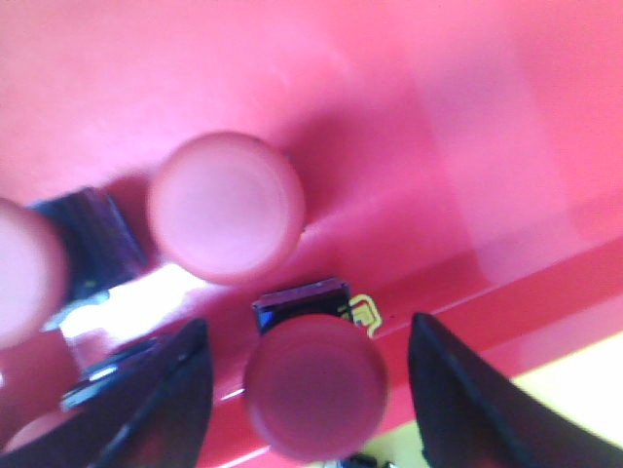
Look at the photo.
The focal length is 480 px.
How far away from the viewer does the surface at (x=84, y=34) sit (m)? 0.189 metres
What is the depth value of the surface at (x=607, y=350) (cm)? 20.9 centimetres
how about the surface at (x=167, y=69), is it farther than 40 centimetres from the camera Nope
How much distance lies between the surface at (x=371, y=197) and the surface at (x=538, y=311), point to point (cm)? 7.6 centimetres
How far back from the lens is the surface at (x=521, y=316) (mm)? 182 millimetres
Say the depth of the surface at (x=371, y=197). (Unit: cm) 19.9 centimetres
